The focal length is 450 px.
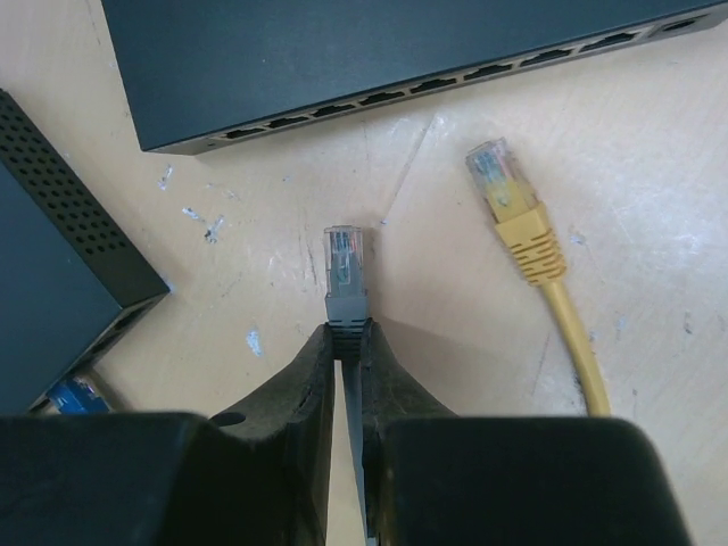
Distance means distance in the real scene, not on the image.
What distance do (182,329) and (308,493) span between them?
5.28 inches

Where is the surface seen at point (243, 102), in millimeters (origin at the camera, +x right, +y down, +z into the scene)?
(-34, -49, 125)

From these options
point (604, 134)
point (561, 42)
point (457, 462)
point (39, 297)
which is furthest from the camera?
point (39, 297)

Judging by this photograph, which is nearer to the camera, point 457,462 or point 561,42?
point 457,462

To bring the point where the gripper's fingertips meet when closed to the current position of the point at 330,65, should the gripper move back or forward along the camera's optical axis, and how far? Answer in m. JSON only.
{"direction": "back", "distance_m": 0.031}

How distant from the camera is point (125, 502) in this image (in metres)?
0.030

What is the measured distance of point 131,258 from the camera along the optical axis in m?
0.166

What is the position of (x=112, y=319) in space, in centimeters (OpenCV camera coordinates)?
(-8.6, 1.4, 15.1)

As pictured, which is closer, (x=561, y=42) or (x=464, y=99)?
(x=561, y=42)

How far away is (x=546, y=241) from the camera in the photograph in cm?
12.7

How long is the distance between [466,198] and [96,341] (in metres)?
0.136

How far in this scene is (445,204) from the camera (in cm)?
14.1

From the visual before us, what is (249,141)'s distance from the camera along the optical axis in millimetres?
151

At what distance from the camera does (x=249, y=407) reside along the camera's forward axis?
0.265 feet

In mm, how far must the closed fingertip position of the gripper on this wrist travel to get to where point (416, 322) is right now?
23

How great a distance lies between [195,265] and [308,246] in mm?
46

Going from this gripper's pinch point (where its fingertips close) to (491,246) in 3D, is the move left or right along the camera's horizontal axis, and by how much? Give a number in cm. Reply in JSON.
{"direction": "right", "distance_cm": 4.5}

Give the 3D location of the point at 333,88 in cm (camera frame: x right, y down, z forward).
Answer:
(-0.9, -5.0, 11.9)

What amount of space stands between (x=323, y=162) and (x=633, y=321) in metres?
0.109

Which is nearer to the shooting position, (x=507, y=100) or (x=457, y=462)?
(x=457, y=462)

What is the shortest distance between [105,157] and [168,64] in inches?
2.30

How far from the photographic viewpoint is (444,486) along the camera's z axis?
0.101 ft

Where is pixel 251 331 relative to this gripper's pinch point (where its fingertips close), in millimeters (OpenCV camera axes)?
(-37, 1, 17)

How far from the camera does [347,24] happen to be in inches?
4.53

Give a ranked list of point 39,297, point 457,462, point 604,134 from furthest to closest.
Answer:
point 39,297 > point 604,134 > point 457,462

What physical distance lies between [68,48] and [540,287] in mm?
183

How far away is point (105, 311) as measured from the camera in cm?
15.0
